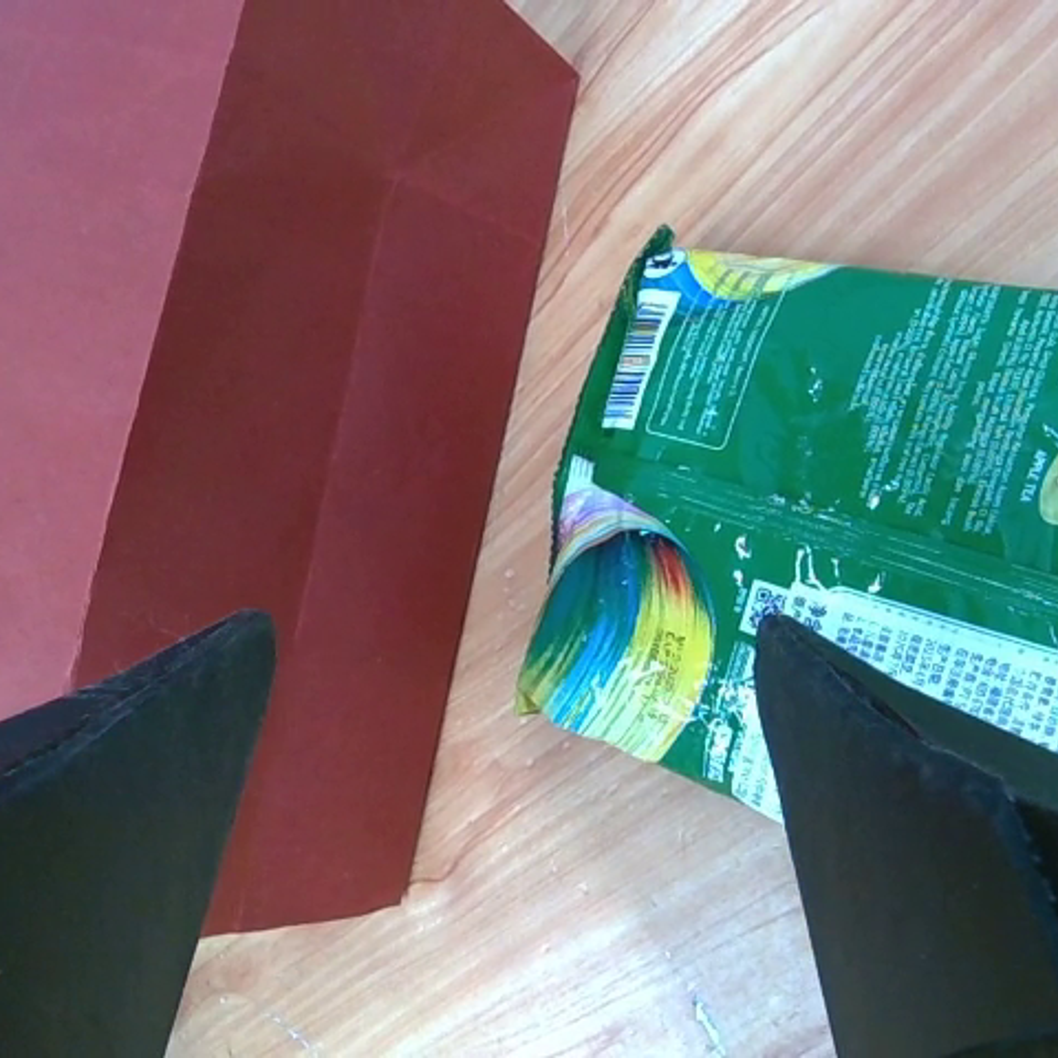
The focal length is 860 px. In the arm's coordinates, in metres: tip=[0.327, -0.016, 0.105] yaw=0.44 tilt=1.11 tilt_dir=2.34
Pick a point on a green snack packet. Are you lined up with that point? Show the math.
Green snack packet: at (986, 483)
Where the gripper would land if it went straight down: (659, 640)
Gap right in the image ≈ 0.070 m
Gap up in the image ≈ 0.030 m
Image right, in the arm's axes = (cos(yaw), sin(yaw)) = (cos(0.44), sin(0.44)) = (0.905, 0.426)
Image up, in the arm's axes = (-sin(yaw), cos(yaw)) = (-0.426, 0.905)
Move = gap right × image right + gap up × image up = 0.070 × (0.905, 0.426) + 0.030 × (-0.426, 0.905) = (0.051, 0.057) m
Target = tip + move = (0.327, -0.016) + (0.051, 0.057) = (0.378, 0.041) m
Distance to move = √(0.051² + 0.057²) = 0.076 m
Lined up (within 0.02 m)? 0.076 ≥ 0.02, so no
